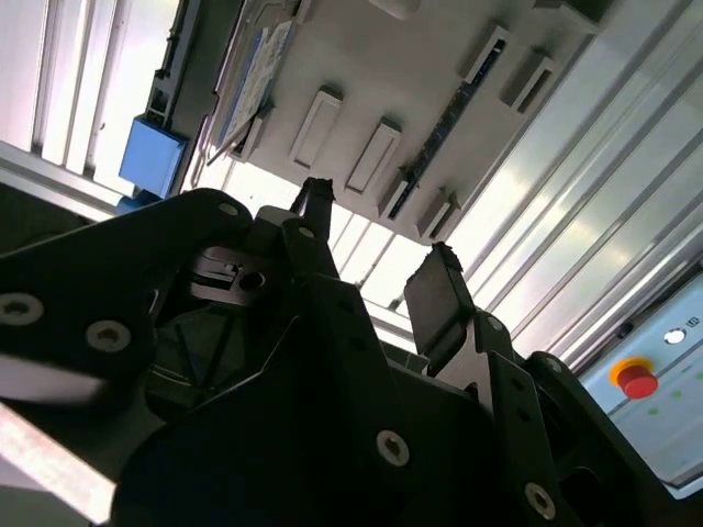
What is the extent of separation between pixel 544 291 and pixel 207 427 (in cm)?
38.2

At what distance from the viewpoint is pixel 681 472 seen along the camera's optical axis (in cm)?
47.8

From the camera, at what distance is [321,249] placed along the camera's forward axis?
10.8cm

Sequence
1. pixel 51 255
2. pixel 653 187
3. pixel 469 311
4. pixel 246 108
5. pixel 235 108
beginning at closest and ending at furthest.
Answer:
pixel 51 255, pixel 469 311, pixel 235 108, pixel 246 108, pixel 653 187

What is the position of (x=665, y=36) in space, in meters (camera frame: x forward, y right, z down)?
(0.283, 0.208, -0.148)

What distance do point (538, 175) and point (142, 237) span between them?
0.319 meters

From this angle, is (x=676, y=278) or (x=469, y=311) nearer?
(x=469, y=311)

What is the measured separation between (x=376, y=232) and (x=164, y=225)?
284 mm

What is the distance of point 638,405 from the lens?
0.423 meters

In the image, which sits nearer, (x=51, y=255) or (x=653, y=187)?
(x=51, y=255)

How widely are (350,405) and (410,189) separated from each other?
0.846 ft

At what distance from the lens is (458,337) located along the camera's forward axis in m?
0.121

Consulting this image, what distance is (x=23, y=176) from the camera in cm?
34.6

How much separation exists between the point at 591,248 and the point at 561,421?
1.017 ft

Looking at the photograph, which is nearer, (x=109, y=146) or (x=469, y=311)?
(x=469, y=311)

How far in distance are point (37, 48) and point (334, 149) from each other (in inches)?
8.47

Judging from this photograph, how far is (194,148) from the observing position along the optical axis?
0.172 meters

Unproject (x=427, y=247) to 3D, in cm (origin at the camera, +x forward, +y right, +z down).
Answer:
(37.3, 6.7, -1.2)

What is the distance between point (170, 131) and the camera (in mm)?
168

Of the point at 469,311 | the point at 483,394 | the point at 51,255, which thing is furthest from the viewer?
the point at 469,311

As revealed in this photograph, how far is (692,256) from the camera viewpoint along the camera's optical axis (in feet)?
1.204

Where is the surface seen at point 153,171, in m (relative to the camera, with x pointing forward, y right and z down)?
(0.173, -0.078, -0.036)

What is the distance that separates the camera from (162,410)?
2.64 inches
